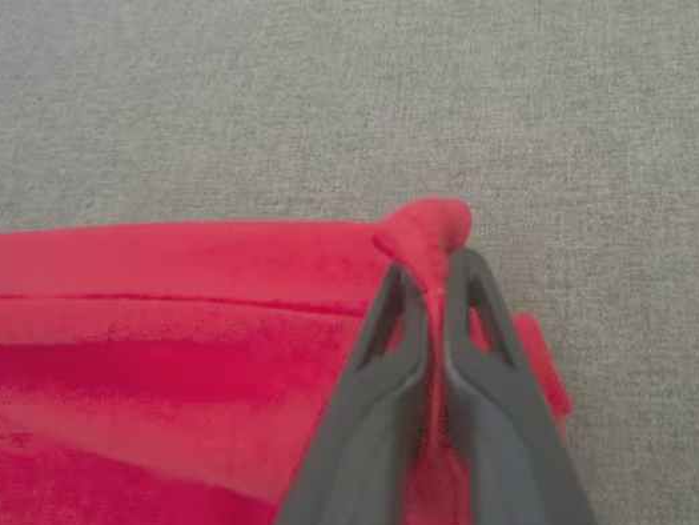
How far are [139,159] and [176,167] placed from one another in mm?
16

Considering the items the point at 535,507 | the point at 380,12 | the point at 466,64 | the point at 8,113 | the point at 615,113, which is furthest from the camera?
the point at 8,113

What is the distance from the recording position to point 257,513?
15.9 cm

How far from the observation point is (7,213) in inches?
9.32

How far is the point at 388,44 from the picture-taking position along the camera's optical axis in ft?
0.728

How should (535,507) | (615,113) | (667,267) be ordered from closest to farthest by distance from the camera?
(535,507) < (667,267) < (615,113)

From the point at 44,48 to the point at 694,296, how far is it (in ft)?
0.872

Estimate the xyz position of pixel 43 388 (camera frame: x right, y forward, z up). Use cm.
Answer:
(-7.9, 18.6, -3.3)

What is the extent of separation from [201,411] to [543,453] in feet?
0.386

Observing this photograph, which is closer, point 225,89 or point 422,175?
point 422,175

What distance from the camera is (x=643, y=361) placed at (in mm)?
144

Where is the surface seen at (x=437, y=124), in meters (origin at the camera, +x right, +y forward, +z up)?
(0.027, 0.197, 0.042)

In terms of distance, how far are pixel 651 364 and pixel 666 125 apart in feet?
0.231

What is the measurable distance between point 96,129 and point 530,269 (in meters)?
0.164

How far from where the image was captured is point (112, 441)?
0.579 ft

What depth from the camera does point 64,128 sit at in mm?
252

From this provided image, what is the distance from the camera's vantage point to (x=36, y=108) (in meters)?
0.264

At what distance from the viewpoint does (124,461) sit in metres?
0.178

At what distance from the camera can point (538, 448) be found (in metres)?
0.067

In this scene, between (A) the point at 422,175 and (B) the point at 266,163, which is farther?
(B) the point at 266,163

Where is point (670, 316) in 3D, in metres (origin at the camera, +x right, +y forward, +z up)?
(0.076, 0.146, -0.013)

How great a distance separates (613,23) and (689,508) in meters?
0.145

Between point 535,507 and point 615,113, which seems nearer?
point 535,507
